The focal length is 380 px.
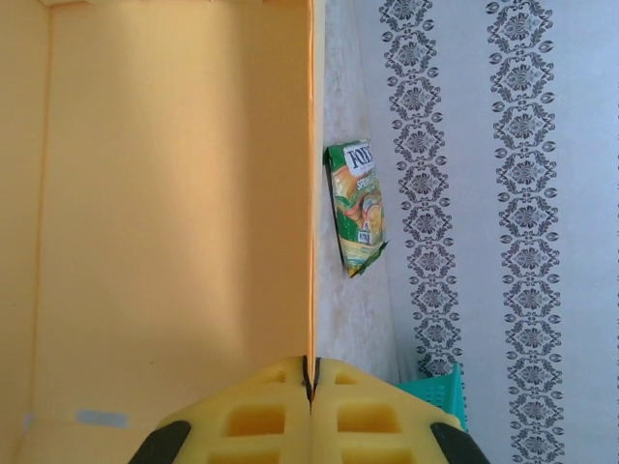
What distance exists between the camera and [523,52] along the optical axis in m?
0.466

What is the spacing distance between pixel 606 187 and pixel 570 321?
186mm

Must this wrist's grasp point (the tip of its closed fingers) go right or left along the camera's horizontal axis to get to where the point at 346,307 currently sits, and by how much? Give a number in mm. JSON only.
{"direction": "right", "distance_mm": 42}

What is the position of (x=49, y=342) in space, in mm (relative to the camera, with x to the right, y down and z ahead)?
(-90, 37, 131)

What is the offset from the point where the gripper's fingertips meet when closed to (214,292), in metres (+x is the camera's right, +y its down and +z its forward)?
(-0.031, -0.017, 0.029)

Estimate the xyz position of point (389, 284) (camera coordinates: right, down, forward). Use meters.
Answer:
(0.128, 0.078, 0.612)

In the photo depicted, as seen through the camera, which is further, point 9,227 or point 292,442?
point 9,227

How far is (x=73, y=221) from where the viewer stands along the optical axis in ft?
0.427

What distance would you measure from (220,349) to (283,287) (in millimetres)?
30

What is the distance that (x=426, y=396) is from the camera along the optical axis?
19.24 inches

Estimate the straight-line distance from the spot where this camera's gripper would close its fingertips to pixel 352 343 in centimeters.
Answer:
37.2

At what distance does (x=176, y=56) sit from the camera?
0.122 metres

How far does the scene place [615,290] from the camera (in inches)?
19.19

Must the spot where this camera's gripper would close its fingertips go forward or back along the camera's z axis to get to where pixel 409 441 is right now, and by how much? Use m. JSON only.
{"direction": "back", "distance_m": 0.036}

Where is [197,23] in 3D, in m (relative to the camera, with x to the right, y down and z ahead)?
(-0.036, -0.067, 0.120)

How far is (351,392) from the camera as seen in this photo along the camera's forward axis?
0.073 m

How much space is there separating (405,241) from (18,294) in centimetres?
52.0

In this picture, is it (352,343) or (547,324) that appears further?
(547,324)

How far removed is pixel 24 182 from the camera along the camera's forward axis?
128 millimetres

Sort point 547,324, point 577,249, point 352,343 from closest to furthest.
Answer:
point 352,343, point 577,249, point 547,324

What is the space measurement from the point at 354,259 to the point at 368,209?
63mm

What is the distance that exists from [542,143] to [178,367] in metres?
0.519

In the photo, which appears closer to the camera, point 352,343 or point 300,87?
point 300,87

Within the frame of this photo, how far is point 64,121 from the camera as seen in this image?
0.433 feet

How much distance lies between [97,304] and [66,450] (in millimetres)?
53

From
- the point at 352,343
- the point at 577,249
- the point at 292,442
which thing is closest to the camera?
the point at 292,442

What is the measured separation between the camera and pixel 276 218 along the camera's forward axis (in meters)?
0.119
